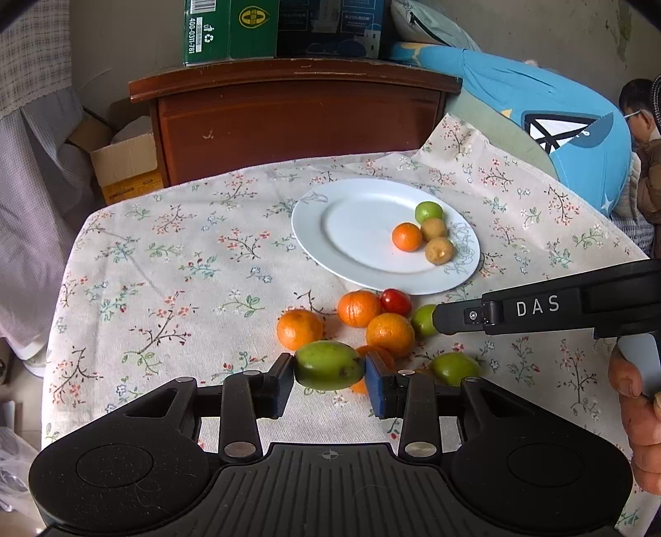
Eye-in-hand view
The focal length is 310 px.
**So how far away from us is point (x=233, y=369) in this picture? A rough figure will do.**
Close to 20 centimeters.

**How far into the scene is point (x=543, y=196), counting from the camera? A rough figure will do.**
Maybe 33 centimeters.

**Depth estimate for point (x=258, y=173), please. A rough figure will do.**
Around 40 centimeters.

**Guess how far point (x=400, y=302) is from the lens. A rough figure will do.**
That's 23 centimeters.

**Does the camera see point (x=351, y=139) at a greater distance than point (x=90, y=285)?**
Yes

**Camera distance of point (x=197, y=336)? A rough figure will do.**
Roughly 22 centimeters.

